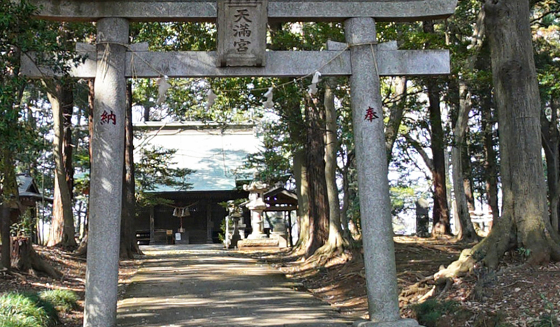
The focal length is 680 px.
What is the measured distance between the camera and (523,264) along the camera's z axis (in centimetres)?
1017

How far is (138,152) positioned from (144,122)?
28.3ft

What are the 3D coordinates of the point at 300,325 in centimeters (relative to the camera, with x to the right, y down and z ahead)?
(26, 206, 875)

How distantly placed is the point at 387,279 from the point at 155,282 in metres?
9.10

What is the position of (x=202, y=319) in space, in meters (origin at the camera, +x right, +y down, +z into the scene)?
(-1.24, 2.48, 10.86)

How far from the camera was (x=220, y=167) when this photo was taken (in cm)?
3900

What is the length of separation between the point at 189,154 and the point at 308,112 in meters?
21.2

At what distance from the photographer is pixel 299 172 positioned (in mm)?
27353

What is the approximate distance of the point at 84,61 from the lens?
27.2 ft

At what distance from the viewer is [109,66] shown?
824cm

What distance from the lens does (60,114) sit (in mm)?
22114

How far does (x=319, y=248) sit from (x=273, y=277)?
11.8 ft

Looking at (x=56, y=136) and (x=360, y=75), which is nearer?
(x=360, y=75)

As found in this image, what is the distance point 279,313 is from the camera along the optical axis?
11.3 meters

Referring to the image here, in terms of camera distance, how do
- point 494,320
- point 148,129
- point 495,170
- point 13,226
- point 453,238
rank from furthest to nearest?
point 148,129 → point 495,170 → point 453,238 → point 13,226 → point 494,320

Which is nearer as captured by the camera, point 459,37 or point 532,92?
point 532,92

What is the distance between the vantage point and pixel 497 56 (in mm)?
11256

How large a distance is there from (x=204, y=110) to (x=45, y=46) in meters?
16.7

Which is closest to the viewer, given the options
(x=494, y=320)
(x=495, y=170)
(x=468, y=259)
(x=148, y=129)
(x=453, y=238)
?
(x=494, y=320)

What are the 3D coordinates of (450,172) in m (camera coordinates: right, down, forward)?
(9.88, 0.53, 40.46)

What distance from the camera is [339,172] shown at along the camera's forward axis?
1280 inches

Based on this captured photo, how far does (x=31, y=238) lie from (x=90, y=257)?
28.9ft

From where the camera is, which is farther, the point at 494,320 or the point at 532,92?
the point at 532,92
